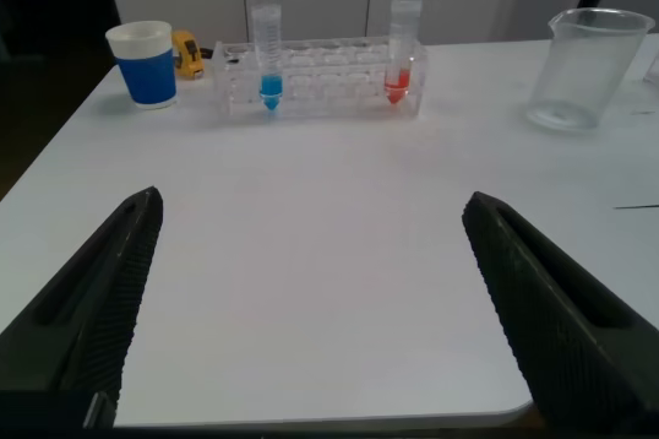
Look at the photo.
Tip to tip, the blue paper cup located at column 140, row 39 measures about 106 mm.
